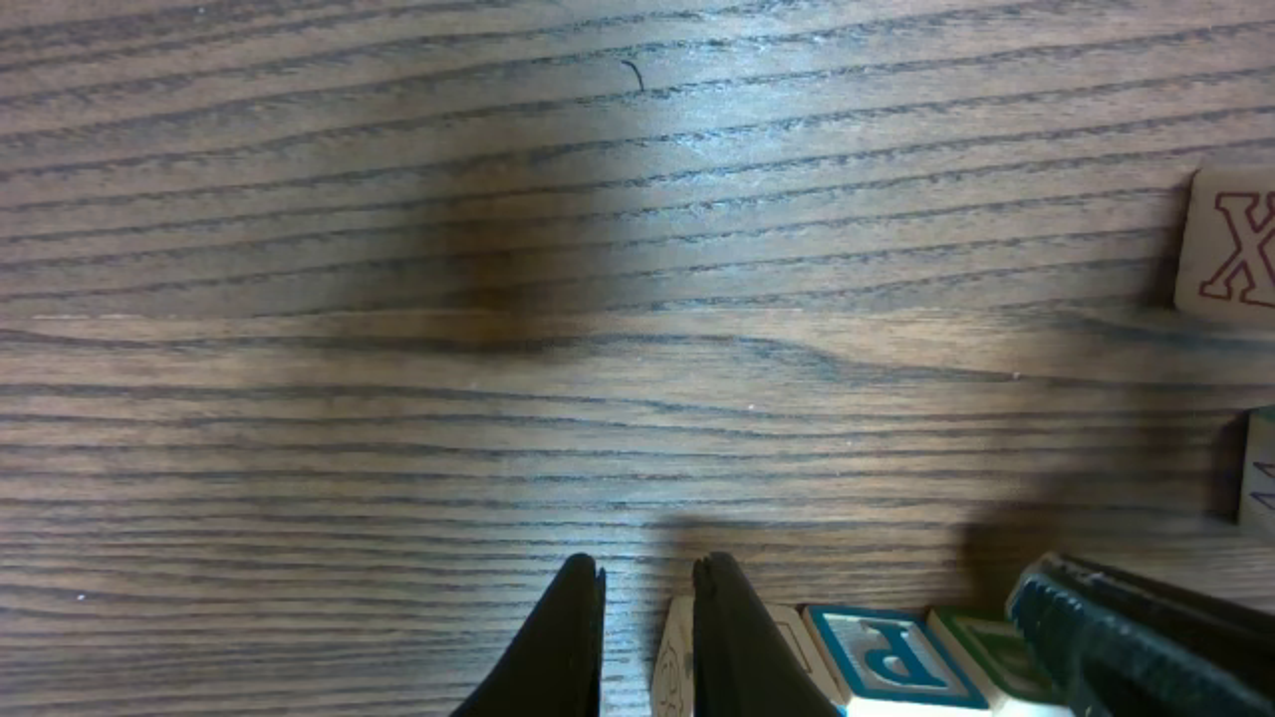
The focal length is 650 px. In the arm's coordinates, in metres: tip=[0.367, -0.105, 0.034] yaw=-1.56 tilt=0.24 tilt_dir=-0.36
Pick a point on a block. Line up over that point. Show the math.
Block: at (901, 678)
Spot straight below the gripper: (618, 476)
Error right in the picture: about 0.055 m
Error up in the picture: about -0.035 m
Picture right, in the arm's axes = (cos(yaw), sin(yaw)) = (cos(-1.56), sin(-1.56)) = (0.011, -1.000)
Picture up, in the arm's axes = (-sin(yaw), cos(yaw)) = (1.000, 0.011)
Move = error right * picture right + error up * picture up = 0.055 * (0.011, -1.000) + (-0.035) * (1.000, 0.011) = (-0.034, -0.055) m
Target = tip + move = (0.367, -0.105) + (-0.034, -0.055) = (0.333, -0.160) m
Length of the move = sqrt((-0.034)^2 + (-0.055)^2) = 0.065 m
Lined up before moving (within 0.02 m)? 0.065 >= 0.02, so no
